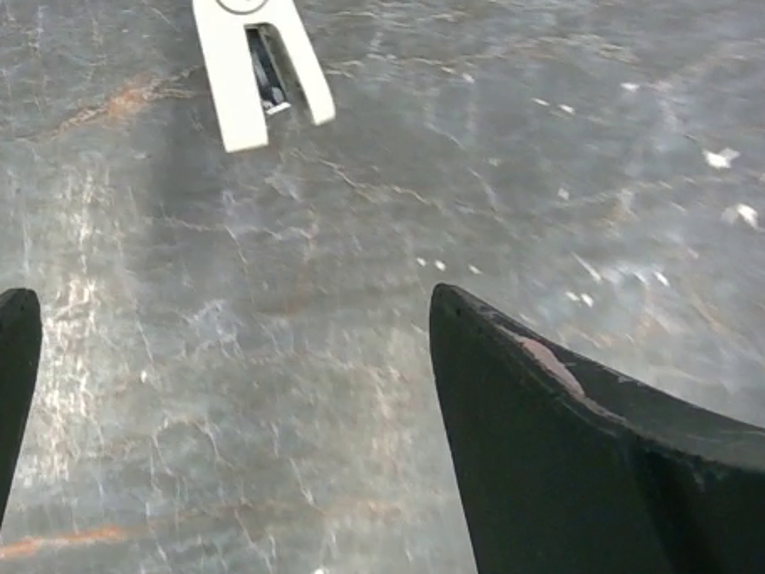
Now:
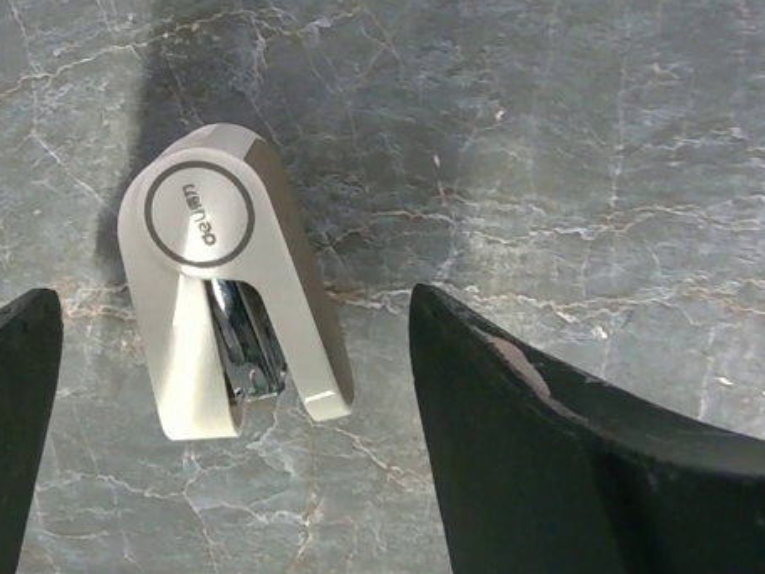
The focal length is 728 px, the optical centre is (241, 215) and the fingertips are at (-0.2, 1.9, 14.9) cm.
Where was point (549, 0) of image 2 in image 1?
out of view
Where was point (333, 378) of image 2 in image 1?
[324, 92]
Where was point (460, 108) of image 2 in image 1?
out of view
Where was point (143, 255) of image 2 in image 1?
[211, 15]
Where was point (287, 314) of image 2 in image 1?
[295, 41]
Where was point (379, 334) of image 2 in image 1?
[341, 92]
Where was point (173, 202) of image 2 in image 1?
out of view
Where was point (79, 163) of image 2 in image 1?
out of view
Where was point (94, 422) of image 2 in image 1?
[163, 176]
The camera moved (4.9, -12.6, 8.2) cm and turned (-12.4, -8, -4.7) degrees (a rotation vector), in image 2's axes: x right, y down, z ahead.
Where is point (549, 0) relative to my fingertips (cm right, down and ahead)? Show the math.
Same point in image 1: out of view, so can't triangulate
Depth ≈ 14.3 cm
Right of the camera = (x - centre x) × depth / focal length = (549 - 241) × 14.3 / 728 = 6.1 cm
Down from the camera = (y - centre y) × depth / focal length = (0 - 215) × 14.3 / 728 = -4.2 cm
From the fingertips = (right, down, depth) - fingertips = (6.1, -4.2, 14.3) - (-0.2, 1.9, 14.9) = (6.3, -6.1, -0.6) cm
Between the fingers? no
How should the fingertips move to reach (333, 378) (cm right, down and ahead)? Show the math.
Same point in image 1: (324, 92)
Lens distortion: small
Corrected for the turn = (324, 92) rotated by (12.4, 8, 4.7) degrees = (456, -73)
Shift in y = -73 - 378 = -451 px
Pixels from centre = -73 - 215 = -288 px
Depth = (focal length × move down - pixels from centre × move ahead) / shift = (728 × (-12.6) - (-288) × 8.2) / (-451) = (-9172.8 - (-2361.6)) / (-451) = -6811.2 / (-451) = 15.1 cm
Right of the camera = (x - centre x) × depth / focal length = (333 - 241) × 15.1 / 728 = 1.9 cm
Down from the camera = (y - centre y) × depth / focal length = (378 - 215) × 15.1 / 728 = 3.4 cm
From the fingertips = (right, down, depth) - fingertips = (1.9, 3.4, 15.1) - (-0.2, 1.9, 14.9) = (2.1, 1.5, 0.2) cm
Between the fingers? maybe
